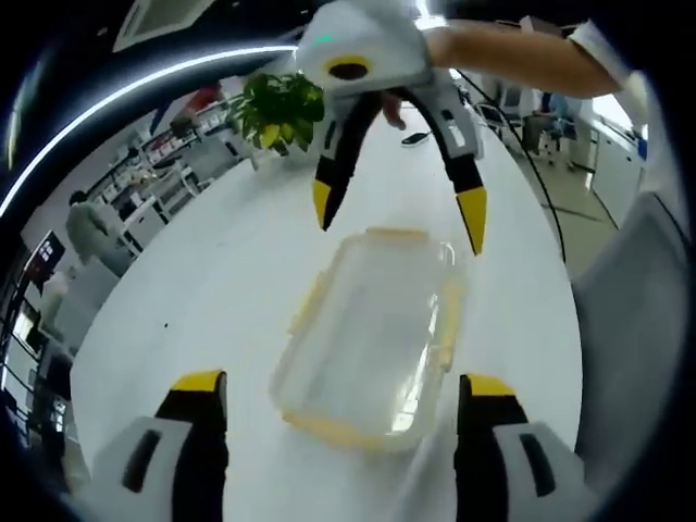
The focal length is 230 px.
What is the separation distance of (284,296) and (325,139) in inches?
7.77

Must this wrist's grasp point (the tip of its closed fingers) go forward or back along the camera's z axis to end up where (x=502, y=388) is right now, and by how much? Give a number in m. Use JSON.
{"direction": "back", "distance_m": 0.049}

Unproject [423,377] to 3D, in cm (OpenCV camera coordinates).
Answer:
(7.1, 9.5, 17.9)

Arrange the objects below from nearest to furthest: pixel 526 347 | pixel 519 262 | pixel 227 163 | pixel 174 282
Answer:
pixel 526 347, pixel 519 262, pixel 174 282, pixel 227 163

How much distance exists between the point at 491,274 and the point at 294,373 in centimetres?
24.5

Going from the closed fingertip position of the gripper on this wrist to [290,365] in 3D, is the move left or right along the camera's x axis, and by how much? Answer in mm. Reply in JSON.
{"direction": "left", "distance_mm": 52}

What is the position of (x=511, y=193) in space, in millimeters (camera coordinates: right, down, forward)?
(307, -141, 318)

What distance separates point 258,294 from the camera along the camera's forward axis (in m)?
0.307

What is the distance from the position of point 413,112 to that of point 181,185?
2714 mm

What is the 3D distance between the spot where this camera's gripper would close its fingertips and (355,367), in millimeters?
91

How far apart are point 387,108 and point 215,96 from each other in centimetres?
643.9

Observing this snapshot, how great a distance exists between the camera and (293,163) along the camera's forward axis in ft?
2.286

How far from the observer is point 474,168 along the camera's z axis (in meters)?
0.121

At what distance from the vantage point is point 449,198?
0.346 metres

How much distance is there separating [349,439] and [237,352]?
0.168 meters

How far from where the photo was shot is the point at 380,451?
0.143 m

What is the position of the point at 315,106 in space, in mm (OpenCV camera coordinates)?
(-69, -411, 464)

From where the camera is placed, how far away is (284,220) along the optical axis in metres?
0.431

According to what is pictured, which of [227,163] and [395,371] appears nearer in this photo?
[395,371]

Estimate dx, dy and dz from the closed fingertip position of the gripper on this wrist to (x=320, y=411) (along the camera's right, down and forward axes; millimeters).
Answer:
(-19, 78, 56)

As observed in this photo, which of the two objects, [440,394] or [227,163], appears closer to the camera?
[440,394]

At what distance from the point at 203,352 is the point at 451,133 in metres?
0.358

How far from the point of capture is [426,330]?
0.691ft

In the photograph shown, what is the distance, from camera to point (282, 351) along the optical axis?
235 millimetres

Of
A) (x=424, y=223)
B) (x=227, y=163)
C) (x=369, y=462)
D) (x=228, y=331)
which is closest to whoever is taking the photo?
(x=369, y=462)

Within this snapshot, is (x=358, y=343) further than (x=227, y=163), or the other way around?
(x=227, y=163)

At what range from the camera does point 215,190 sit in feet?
2.645
